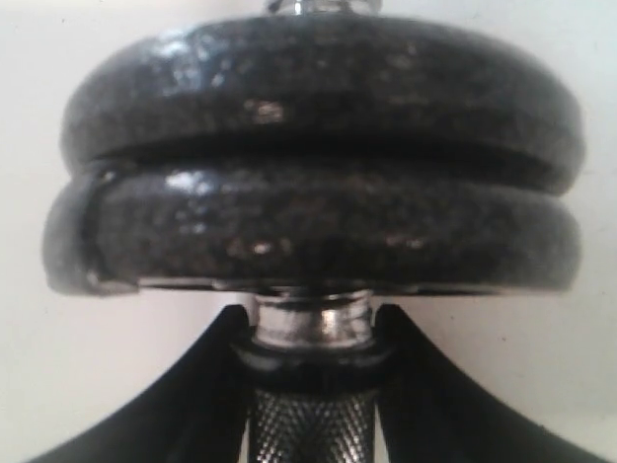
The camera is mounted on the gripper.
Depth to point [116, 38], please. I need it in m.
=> 0.197 m
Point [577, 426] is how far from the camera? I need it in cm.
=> 12.5 cm
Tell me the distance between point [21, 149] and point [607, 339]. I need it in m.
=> 0.238 m
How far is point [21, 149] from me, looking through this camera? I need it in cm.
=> 22.4 cm
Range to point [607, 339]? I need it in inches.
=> 4.7 in
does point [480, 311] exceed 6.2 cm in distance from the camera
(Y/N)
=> Y
